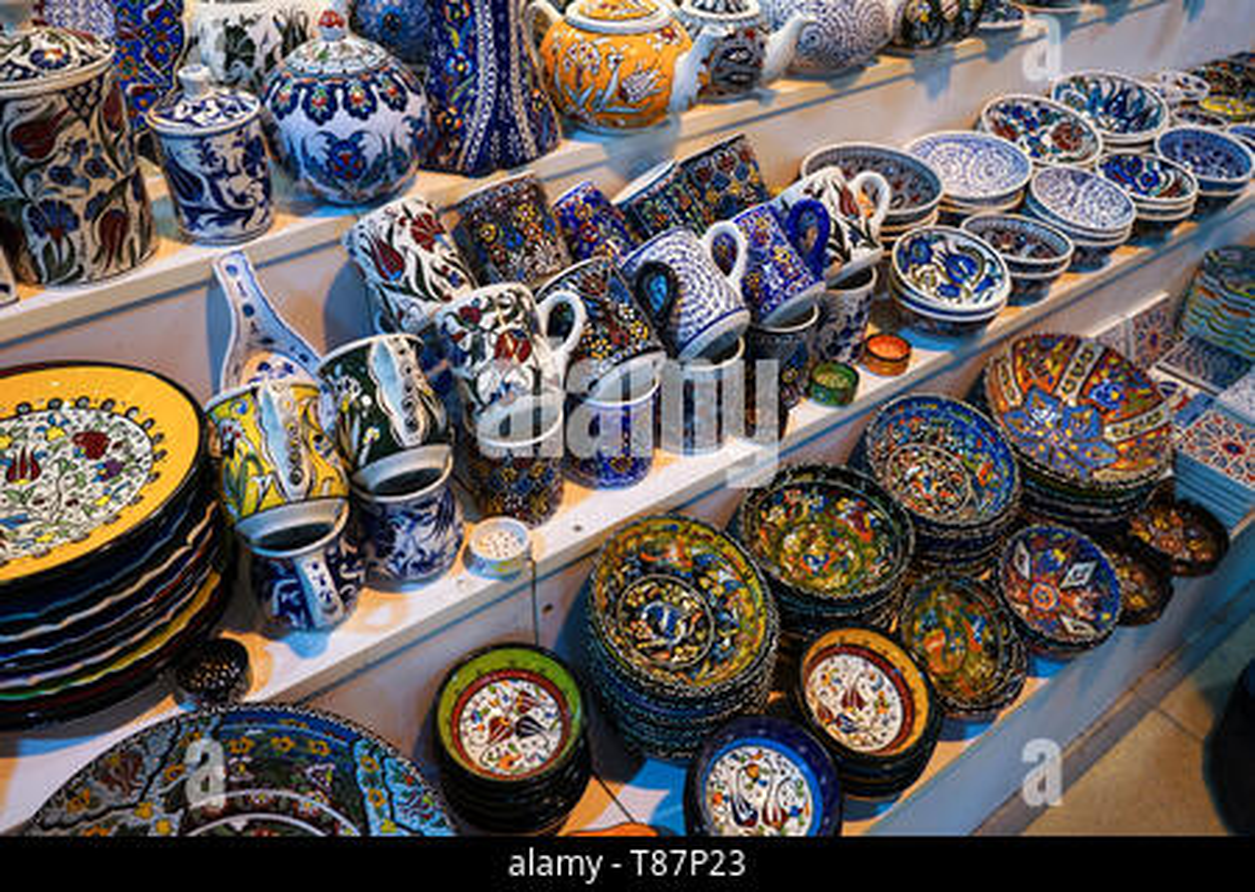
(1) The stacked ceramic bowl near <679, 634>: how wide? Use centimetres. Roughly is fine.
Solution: 15
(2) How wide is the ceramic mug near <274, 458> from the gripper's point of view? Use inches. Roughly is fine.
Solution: 4
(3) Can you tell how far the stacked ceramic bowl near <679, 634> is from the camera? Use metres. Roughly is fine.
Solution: 0.96
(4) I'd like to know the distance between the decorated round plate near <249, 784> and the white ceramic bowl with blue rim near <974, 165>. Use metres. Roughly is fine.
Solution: 1.02
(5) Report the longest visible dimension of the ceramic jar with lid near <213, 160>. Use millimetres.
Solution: 125
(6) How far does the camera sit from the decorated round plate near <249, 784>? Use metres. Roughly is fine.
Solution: 0.77
